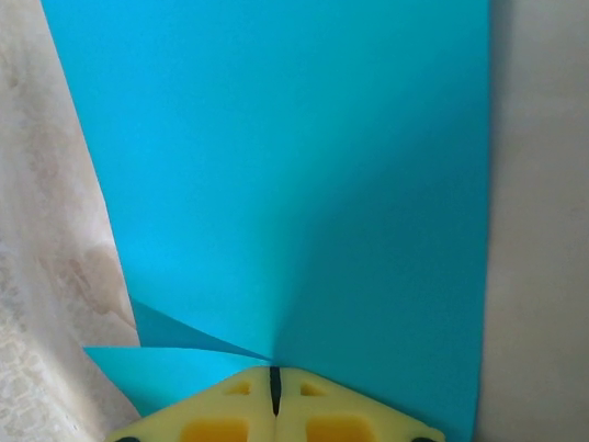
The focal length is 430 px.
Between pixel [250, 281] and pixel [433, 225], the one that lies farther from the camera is pixel [250, 281].
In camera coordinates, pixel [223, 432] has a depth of 71 millimeters.
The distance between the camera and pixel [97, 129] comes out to 113 millimeters.
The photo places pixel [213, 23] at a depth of 76 millimeters.
